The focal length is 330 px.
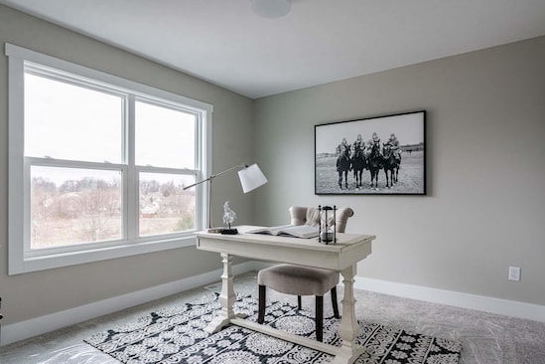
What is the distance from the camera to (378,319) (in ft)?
8.92

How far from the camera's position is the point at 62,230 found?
2.73m

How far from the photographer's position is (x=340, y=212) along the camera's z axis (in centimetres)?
265

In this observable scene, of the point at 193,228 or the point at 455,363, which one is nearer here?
the point at 455,363

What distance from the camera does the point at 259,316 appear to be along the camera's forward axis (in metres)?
2.59

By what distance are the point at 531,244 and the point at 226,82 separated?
353 cm

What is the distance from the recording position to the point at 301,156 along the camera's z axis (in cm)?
418

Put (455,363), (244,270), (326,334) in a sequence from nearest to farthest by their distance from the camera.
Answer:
(455,363) < (326,334) < (244,270)

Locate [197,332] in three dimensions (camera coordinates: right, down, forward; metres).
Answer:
(-0.58, 1.15, 2.46)

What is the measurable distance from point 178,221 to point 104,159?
1.03 metres

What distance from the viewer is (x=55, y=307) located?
2578 mm

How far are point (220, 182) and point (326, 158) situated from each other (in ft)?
4.46

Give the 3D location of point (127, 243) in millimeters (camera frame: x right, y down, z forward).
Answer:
(-1403, 594, 3158)

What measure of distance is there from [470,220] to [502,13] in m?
1.73

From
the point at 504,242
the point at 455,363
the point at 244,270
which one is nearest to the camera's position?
the point at 455,363

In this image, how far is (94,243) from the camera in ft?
9.60

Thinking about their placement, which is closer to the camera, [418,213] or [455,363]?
[455,363]

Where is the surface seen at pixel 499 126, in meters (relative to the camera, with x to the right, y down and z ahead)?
(2.05, -0.50, 2.92)

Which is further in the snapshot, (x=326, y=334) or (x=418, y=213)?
(x=418, y=213)

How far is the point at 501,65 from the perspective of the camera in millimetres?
2920

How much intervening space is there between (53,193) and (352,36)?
2.81m

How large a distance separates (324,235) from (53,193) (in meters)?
2.25

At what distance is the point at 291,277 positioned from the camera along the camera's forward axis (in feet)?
7.56
